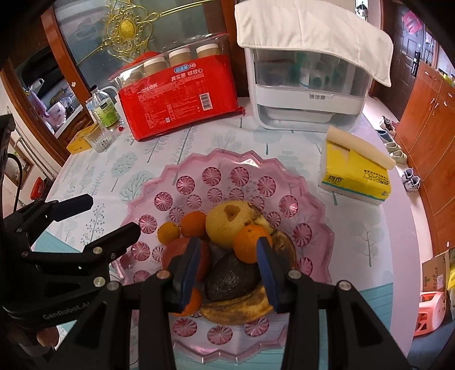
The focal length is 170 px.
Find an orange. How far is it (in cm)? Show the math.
Position in the image: (245, 240)
Edges: (237, 257), (264, 228)
Size in pixels = √((264 − 237)² + (257 − 228)²) = 40 px
Actual size ≈ 4.1 cm
Distance from the camera = focal length × actual size ÷ size in pixels = 170 × 4.1 ÷ 40 = 17.4 cm
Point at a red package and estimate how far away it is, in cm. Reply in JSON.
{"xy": [198, 89], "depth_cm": 34.0}
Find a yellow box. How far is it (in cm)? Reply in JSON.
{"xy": [348, 174], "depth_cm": 22.3}
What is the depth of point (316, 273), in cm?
15.8
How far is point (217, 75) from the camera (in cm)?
32.8
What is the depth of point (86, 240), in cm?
28.9
